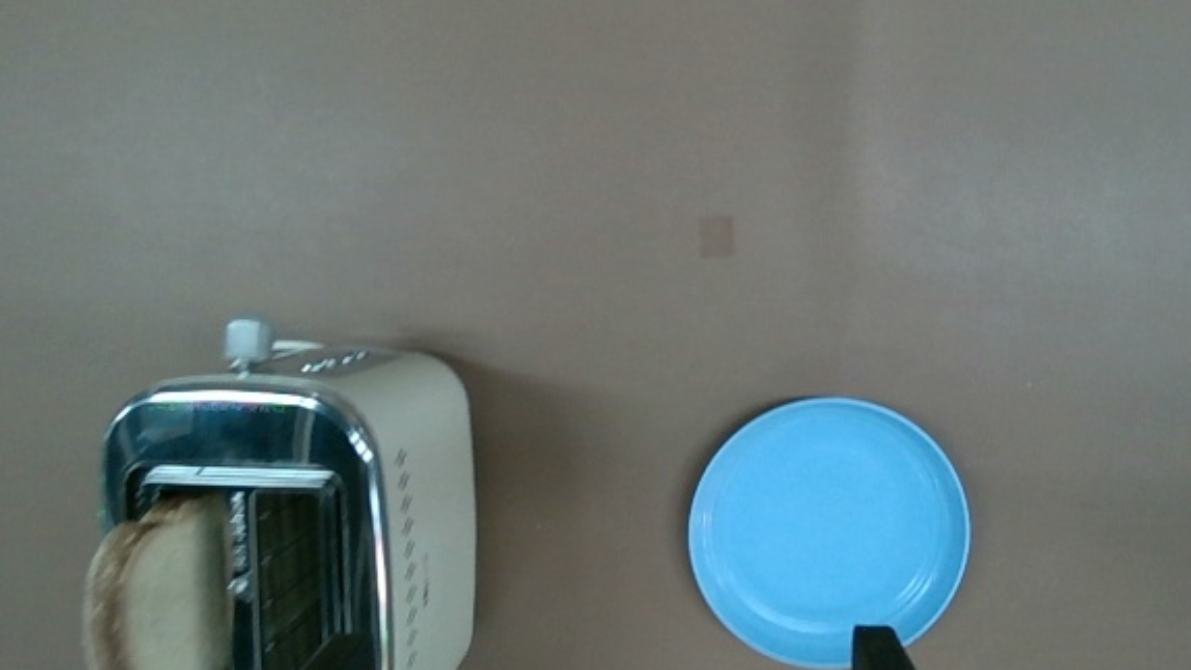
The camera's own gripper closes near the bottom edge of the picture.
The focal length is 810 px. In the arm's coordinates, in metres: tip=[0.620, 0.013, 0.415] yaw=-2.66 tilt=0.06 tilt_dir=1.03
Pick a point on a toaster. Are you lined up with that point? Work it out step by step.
Toaster: pixel (335, 447)
Where the gripper would land: (685, 358)
Offset right in the picture ≈ -0.174 m
Offset up in the picture ≈ -0.017 m
Picture right, in the arm's axes = (cos(yaw), sin(yaw)) = (cos(-2.66), sin(-2.66)) = (-0.886, -0.463)
Picture up, in the arm's axes = (-sin(yaw), cos(yaw)) = (0.463, -0.886)
Move = offset right × picture right + offset up × picture up = -0.174 × (-0.886, -0.463) + (-0.017) × (0.463, -0.886) = (0.146, 0.096) m
Goal = tip + move = (0.620, 0.013) + (0.146, 0.096) = (0.766, 0.109) m
Length of the move = √(0.146² + 0.096²) = 0.175 m
Lined up (within 0.02 m)? 0.175 ≥ 0.02, so no
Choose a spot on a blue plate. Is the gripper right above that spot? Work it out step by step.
Blue plate: pixel (826, 529)
Where the gripper would land: (685, 358)
Offset right in the picture ≈ 0.100 m
Offset up in the picture ≈ -0.127 m
Picture right, in the arm's axes = (cos(yaw), sin(yaw)) = (cos(-2.66), sin(-2.66)) = (-0.886, -0.463)
Picture up, in the arm's axes = (-sin(yaw), cos(yaw)) = (0.463, -0.886)
Move = offset right × picture right + offset up × picture up = 0.100 × (-0.886, -0.463) + (-0.127) × (0.463, -0.886) = (-0.147, 0.066) m
Goal = tip + move = (0.620, 0.013) + (-0.147, 0.066) = (0.473, 0.079) m
Length of the move = √((-0.147)² + 0.066²) = 0.161 m
Lined up (within 0.02 m)? 0.161 ≥ 0.02, so no
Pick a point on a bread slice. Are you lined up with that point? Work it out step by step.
Bread slice: pixel (154, 596)
Where the gripper would land: (685, 358)
Offset right in the picture ≈ -0.259 m
Offset up in the picture ≈ -0.086 m
Picture right, in the arm's axes = (cos(yaw), sin(yaw)) = (cos(-2.66), sin(-2.66)) = (-0.886, -0.463)
Picture up, in the arm's axes = (-sin(yaw), cos(yaw)) = (0.463, -0.886)
Move = offset right × picture right + offset up × picture up = -0.259 × (-0.886, -0.463) + (-0.086) × (0.463, -0.886) = (0.190, 0.196) m
Goal = tip + move = (0.620, 0.013) + (0.190, 0.196) = (0.810, 0.209) m
Length of the move = √(0.190² + 0.196²) = 0.273 m
Lined up (within 0.02 m)? 0.273 ≥ 0.02, so no
